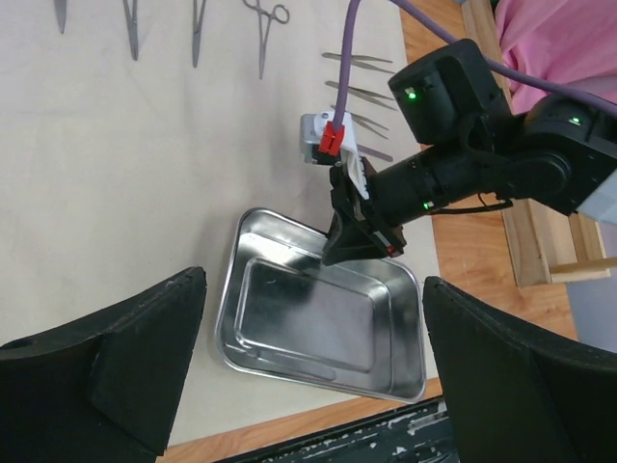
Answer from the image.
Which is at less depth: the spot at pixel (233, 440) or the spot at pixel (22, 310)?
the spot at pixel (22, 310)
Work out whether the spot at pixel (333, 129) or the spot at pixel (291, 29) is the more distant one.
the spot at pixel (291, 29)
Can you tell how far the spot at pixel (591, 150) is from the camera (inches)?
9.6 in
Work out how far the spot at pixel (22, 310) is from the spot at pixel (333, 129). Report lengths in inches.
11.4 in
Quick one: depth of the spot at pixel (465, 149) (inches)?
11.8 in
